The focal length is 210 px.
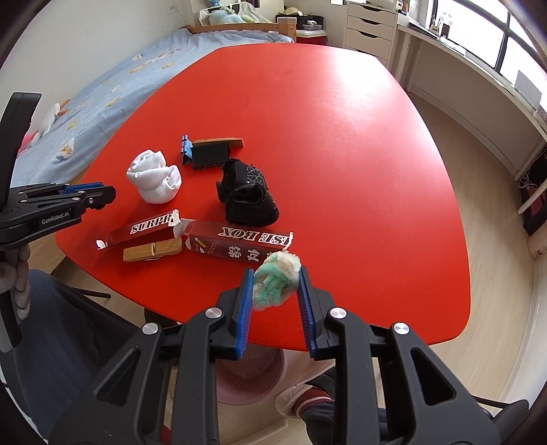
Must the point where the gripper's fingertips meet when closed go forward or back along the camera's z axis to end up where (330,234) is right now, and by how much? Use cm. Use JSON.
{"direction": "forward", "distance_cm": 3.6}

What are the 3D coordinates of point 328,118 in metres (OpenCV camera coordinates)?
(0.072, -0.134, 0.245)

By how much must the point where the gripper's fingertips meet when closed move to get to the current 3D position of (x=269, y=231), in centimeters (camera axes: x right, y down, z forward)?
(-0.4, -3.0, 2.3)

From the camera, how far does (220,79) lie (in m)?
0.334

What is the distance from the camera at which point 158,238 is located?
6.57 inches

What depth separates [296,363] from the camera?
488 mm

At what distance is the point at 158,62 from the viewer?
2.493 feet

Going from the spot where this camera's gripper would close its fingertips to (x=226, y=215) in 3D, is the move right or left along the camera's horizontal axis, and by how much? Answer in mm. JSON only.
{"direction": "left", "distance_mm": 36}

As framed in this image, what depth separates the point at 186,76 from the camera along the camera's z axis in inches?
14.62

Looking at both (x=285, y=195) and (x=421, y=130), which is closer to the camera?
(x=285, y=195)

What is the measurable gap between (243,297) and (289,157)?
15.9cm

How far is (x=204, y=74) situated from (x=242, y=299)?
0.478 meters

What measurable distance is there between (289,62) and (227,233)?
428 millimetres

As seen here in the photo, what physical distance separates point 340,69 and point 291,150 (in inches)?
12.13

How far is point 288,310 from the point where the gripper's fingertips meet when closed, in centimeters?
2.8

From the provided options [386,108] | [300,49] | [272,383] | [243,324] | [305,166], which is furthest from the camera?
[300,49]

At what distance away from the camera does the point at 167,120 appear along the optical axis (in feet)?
0.889

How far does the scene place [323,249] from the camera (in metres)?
0.159

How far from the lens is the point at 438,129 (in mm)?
1017

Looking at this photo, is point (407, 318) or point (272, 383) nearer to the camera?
point (407, 318)

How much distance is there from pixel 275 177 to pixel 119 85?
109.4 cm

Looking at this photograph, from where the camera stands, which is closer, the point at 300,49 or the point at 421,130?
the point at 421,130

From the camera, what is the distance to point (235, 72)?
0.352 meters

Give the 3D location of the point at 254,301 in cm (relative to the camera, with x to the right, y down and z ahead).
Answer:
(-1.0, 4.4, 11.0)

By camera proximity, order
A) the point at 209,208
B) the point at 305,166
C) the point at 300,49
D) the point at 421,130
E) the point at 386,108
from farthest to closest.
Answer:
1. the point at 300,49
2. the point at 386,108
3. the point at 421,130
4. the point at 305,166
5. the point at 209,208

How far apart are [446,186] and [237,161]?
0.233 m

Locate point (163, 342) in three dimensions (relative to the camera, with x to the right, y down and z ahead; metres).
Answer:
(-0.041, 0.045, 0.061)
